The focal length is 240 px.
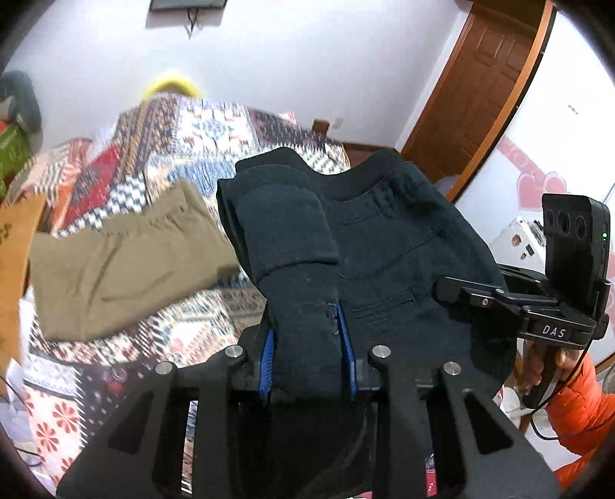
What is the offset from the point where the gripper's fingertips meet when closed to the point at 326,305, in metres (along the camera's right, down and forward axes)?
(0.008, -0.010, -0.032)

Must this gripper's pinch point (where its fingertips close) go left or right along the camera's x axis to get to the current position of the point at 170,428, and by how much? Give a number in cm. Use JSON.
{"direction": "left", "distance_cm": 3.9}

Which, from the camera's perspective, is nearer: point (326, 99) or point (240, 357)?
point (240, 357)

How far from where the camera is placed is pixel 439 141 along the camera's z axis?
1.736 meters

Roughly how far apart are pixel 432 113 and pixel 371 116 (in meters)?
0.604

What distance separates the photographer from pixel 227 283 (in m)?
0.272

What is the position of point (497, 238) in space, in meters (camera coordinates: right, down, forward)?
(0.863, -0.042, 0.829)

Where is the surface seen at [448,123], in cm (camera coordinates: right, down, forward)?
(122.4, -109.8, 160.0)

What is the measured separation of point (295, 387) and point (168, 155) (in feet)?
1.697

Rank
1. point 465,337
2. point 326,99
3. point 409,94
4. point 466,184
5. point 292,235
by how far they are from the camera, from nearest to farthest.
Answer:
1. point 292,235
2. point 465,337
3. point 466,184
4. point 326,99
5. point 409,94

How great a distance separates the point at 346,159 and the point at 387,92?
1.559 metres

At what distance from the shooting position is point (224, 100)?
118.7cm

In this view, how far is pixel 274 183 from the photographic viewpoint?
138mm

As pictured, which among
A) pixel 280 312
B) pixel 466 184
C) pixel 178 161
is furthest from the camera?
pixel 466 184

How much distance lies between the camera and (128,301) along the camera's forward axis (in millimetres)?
214

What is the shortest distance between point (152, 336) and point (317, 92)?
5.661 ft

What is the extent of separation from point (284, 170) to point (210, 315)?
18.2cm

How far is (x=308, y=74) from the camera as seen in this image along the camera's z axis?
50.12 inches

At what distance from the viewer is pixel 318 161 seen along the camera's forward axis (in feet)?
1.793

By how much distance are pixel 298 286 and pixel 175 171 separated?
377 millimetres

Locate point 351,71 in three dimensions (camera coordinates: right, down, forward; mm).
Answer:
(307, -1290, 1353)

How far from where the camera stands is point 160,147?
1.376ft

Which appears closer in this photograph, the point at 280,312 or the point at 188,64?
the point at 280,312

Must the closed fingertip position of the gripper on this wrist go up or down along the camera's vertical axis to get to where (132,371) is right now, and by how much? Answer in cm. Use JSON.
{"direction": "down", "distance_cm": 10.4}

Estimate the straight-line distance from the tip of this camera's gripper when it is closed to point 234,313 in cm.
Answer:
15.4

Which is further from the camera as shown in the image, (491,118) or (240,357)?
(491,118)

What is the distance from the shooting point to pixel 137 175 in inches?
13.70
